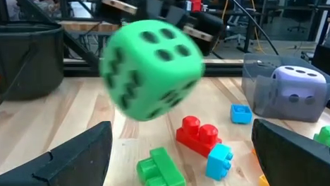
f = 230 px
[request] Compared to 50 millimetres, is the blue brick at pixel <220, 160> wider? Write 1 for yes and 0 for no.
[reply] 0
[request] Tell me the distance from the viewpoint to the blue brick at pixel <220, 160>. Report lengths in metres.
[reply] Depth: 0.275 metres.
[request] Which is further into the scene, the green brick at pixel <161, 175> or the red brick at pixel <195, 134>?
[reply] The red brick sits farther back.
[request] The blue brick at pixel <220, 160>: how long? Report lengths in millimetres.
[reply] About 46 millimetres.
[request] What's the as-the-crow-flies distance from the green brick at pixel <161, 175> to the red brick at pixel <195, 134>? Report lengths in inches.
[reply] Approximately 4.2 inches.
